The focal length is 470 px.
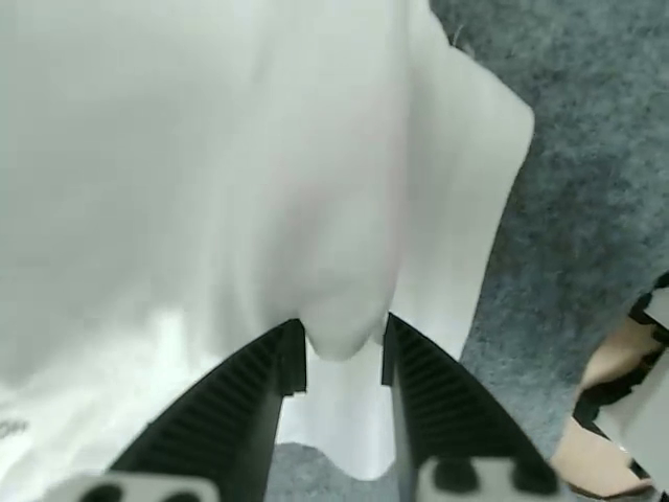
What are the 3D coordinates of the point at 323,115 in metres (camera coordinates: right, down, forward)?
(-0.002, -0.038, 0.132)

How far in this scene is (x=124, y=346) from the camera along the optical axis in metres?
0.15

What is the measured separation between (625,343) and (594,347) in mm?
23

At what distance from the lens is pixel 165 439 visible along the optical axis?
100 millimetres

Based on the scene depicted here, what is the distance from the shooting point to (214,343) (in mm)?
153

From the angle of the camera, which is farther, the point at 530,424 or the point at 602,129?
the point at 530,424

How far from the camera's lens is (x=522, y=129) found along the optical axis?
0.13 metres

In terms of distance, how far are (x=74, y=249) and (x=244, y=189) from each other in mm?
47

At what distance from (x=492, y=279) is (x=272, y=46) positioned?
9.2 cm

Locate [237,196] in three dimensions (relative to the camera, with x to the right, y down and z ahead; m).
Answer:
(-0.028, -0.016, 0.138)

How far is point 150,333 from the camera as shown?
0.487 feet

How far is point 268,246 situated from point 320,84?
0.05m

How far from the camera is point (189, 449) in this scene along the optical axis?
9.8cm

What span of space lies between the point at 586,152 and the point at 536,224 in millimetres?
24

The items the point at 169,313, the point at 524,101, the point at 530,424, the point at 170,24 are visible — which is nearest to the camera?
the point at 170,24

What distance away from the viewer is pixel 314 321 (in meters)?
0.15

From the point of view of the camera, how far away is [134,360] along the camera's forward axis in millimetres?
150

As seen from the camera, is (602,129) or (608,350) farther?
(608,350)

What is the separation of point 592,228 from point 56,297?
6.08 inches

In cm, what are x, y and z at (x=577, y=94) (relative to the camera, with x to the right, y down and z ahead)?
(6.7, -4.3, 12.9)

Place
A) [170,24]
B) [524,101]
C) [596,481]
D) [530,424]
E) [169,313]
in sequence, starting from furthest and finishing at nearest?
[596,481] → [530,424] → [169,313] → [524,101] → [170,24]

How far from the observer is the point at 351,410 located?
15.5cm

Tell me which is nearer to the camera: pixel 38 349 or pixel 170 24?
pixel 170 24
